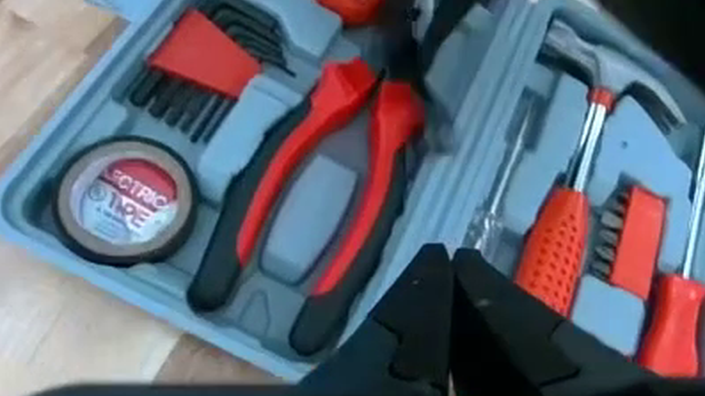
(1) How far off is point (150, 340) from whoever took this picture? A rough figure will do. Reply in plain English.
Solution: The distance between the camera and point (150, 340) comes out to 0.20 metres.
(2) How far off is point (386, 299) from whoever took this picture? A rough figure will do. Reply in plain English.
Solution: The distance between the camera and point (386, 299) comes out to 0.08 metres.
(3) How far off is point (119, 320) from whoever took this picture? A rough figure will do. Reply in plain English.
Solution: The distance between the camera and point (119, 320) comes out to 0.20 metres.
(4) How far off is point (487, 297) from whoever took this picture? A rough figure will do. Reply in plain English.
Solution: The distance between the camera and point (487, 297) comes out to 0.08 metres.
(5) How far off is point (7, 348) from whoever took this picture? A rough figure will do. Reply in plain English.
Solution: The distance between the camera and point (7, 348) comes out to 0.19 metres.
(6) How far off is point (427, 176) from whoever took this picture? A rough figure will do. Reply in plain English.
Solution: The distance between the camera and point (427, 176) comes out to 0.22 metres.
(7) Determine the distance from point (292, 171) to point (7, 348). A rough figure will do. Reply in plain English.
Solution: The real-world distance between point (292, 171) and point (7, 348) is approximately 0.11 metres.
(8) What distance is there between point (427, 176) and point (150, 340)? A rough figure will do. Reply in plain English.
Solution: The segment joining point (427, 176) and point (150, 340) has a length of 0.11 metres.
